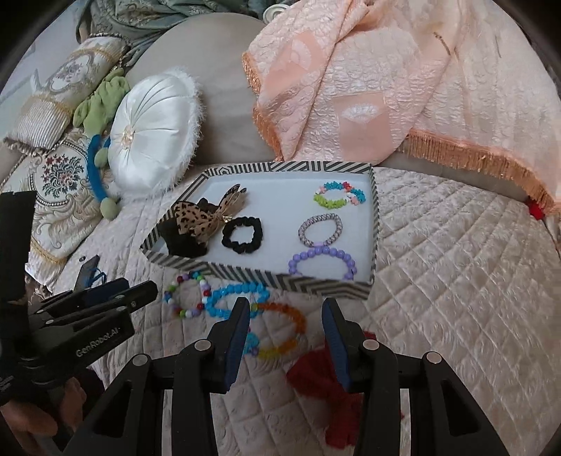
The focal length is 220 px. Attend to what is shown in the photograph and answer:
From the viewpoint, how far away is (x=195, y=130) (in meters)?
0.41

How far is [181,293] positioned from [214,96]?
1.566ft

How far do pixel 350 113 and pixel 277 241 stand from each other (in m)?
0.27

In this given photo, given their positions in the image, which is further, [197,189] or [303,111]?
[197,189]

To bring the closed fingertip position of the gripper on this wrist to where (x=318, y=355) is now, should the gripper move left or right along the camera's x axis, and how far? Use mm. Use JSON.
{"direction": "right", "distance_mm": 28}

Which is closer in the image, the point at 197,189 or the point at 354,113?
the point at 354,113

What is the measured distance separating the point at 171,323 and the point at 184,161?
36.8 centimetres

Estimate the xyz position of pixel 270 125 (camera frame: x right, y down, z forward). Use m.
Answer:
(-0.026, -0.262, 0.404)

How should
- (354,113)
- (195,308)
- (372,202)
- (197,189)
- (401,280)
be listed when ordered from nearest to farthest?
1. (401,280)
2. (195,308)
3. (372,202)
4. (354,113)
5. (197,189)

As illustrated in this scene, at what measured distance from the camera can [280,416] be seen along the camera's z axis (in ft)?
0.47

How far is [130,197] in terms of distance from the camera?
50.5 cm

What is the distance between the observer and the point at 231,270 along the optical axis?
23.0cm

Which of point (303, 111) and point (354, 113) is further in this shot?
point (303, 111)

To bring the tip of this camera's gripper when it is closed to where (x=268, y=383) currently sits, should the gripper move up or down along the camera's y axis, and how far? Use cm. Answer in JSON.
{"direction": "down", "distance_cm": 8.4}

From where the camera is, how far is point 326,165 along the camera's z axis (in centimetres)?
33.9

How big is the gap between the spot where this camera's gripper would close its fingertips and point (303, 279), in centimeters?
7.5

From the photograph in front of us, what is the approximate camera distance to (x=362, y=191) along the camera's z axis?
0.999 ft

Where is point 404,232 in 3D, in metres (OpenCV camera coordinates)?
(0.162, -0.022, 0.256)

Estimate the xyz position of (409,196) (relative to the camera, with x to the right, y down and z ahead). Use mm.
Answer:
(206, -85, 300)

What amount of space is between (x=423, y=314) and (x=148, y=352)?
1.010 ft

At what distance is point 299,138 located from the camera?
39.8cm

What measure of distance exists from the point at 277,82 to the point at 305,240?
0.32 m

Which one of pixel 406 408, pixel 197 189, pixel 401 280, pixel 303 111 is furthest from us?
pixel 197 189

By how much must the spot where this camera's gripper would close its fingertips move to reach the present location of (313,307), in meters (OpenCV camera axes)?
(0.031, 0.023, 0.085)

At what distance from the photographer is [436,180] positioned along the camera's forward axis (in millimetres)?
318

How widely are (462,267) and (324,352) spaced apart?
0.658ft

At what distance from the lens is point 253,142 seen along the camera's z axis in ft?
1.62
